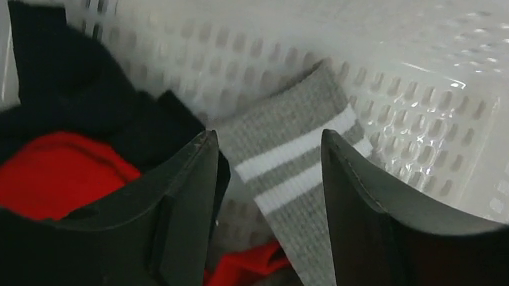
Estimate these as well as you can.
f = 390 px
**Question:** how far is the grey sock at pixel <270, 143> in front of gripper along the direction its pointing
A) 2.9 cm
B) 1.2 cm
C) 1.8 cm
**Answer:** A

